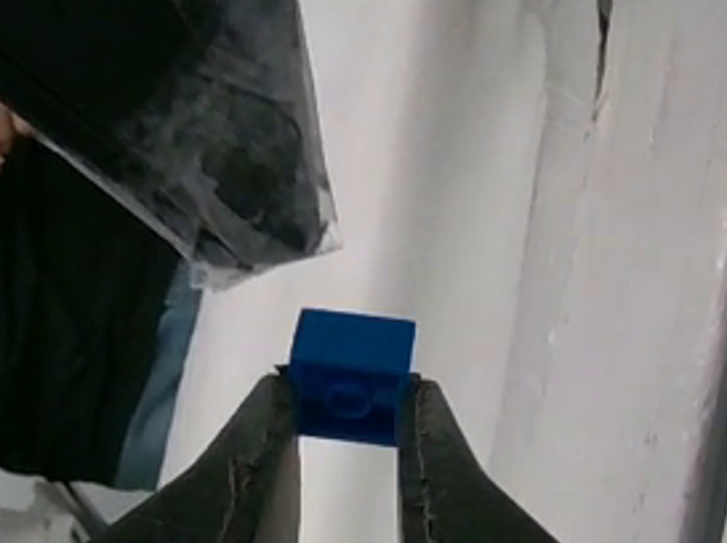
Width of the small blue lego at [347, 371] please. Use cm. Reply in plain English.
The physical width of the small blue lego at [347, 371] comes out to 1.6 cm.
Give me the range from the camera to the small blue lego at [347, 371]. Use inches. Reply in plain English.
The depth of the small blue lego at [347, 371] is 5.3 in.
